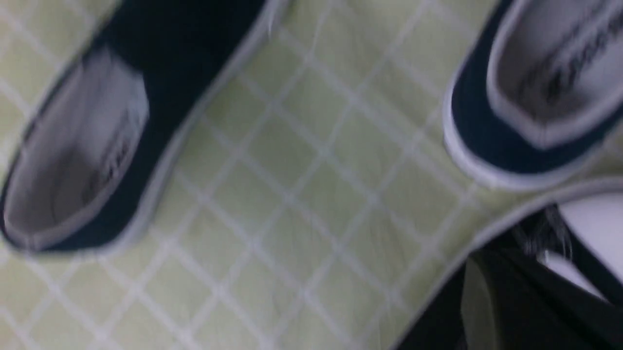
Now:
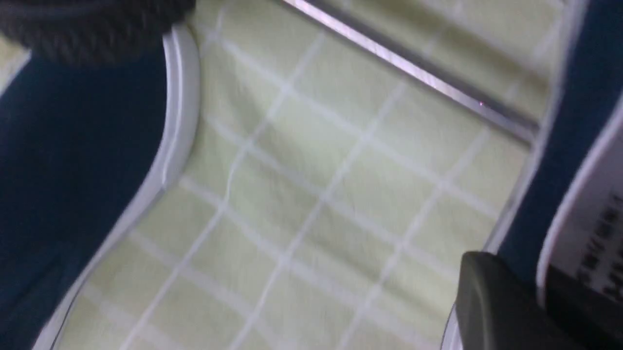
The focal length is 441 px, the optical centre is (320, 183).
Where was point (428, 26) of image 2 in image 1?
out of view
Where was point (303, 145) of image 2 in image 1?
[376, 13]
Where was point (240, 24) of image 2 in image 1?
out of view
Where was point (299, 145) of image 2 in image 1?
[373, 13]
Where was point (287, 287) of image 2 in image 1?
[353, 123]
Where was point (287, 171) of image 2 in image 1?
[361, 33]
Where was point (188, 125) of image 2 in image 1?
out of view
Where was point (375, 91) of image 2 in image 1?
out of view
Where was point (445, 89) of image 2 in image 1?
out of view
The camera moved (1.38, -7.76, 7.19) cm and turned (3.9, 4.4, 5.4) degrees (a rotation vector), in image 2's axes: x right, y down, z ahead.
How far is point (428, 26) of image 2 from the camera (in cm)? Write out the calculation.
Match in image 1: out of view, so can't triangulate
Depth: about 24.1 cm
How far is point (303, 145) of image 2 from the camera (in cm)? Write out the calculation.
Match in image 1: (376, 13)
Lens distortion: small
Without the rotation = (376, 13) rotated by (-3.9, -4.4, -5.4) degrees = (327, 45)
Parallax in y = 45 - 145 = -100 px
Pixels from centre = 45 - 183 = -138 px
Depth = (focal length * move down - pixels from centre * move ahead) / parallax = (441 * (-7.76) - (-138) * 7.19) / (-100) = (-3422.16 - (-992.22)) / (-100) = -2429.94 / (-100) = 24.3 cm
